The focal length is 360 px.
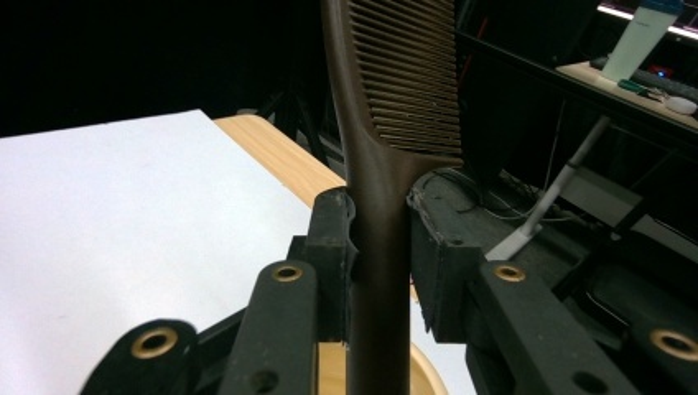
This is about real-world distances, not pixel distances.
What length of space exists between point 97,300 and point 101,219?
89mm

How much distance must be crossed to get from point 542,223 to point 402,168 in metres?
1.887

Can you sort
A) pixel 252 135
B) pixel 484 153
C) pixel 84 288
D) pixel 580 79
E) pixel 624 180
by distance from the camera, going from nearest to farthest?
pixel 84 288 < pixel 252 135 < pixel 580 79 < pixel 624 180 < pixel 484 153

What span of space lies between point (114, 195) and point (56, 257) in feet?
0.270

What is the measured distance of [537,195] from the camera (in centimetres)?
174.5

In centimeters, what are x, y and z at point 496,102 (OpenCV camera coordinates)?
(65.2, -41.5, 157.3)

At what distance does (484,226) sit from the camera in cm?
163.4

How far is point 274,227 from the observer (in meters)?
0.361

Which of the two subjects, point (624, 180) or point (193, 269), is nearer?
point (193, 269)

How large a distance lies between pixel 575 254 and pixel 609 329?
94.3 centimetres

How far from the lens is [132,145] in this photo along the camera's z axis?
41.3cm

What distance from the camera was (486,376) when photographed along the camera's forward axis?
6.6 centimetres

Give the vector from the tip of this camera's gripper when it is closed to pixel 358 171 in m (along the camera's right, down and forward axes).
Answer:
(-0.006, -0.014, -0.011)

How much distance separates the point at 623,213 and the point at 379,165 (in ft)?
4.970

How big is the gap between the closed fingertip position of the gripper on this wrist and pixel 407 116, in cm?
3.3

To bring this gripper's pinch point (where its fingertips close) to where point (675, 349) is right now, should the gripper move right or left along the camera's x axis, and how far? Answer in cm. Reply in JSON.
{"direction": "right", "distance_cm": 4.3}

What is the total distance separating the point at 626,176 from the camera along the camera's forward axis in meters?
1.323

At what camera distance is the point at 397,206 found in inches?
3.88

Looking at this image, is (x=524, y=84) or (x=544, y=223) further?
(x=544, y=223)

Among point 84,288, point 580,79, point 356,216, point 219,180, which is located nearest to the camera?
point 356,216

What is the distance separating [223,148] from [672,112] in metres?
0.972

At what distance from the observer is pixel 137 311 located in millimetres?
260

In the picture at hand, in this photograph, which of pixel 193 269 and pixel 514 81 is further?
pixel 514 81

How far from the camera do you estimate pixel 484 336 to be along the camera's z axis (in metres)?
0.068

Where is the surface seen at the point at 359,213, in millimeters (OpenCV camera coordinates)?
(3, 4, 99)

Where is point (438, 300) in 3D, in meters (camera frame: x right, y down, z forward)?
(0.019, 0.022, 0.077)

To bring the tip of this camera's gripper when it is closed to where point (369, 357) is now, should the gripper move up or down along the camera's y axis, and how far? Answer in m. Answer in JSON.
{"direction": "down", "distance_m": 0.036}
